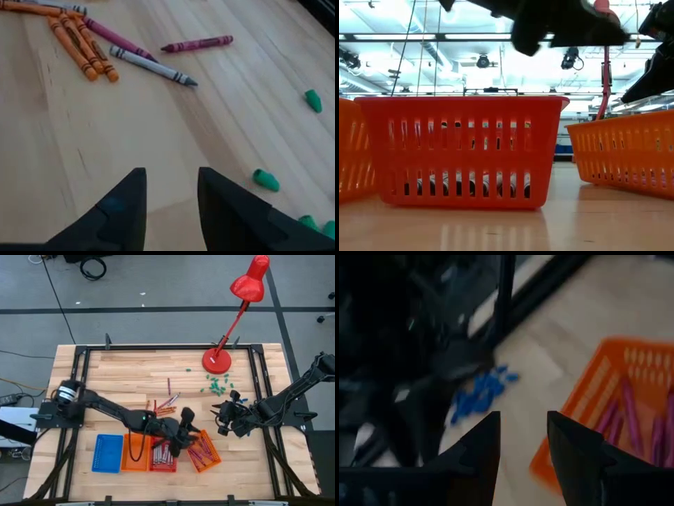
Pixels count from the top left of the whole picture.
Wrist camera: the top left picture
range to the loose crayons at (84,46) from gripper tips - 0.215 metres
